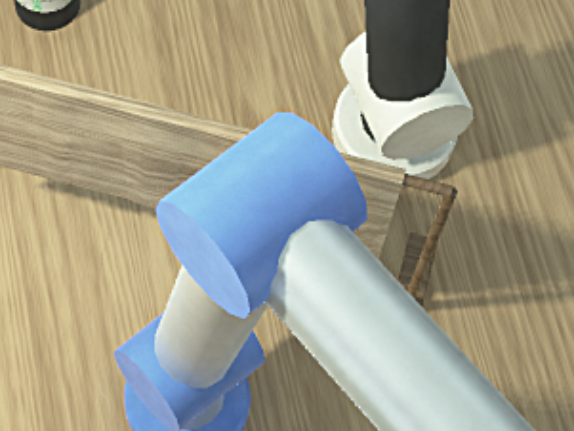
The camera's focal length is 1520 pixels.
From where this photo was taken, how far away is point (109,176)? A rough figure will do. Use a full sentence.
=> The z-distance from the camera to point (109,176) is 1.5m.
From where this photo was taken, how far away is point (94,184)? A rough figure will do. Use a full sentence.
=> The z-distance from the camera to point (94,184) is 1.5m.
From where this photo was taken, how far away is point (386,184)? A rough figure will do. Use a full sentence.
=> The z-distance from the camera to point (386,184) is 1.3m.
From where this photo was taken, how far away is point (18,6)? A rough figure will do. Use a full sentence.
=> The z-distance from the camera to point (18,6) is 1.7m.
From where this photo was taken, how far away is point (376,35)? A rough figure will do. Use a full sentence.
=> The z-distance from the camera to point (376,35) is 1.4m.
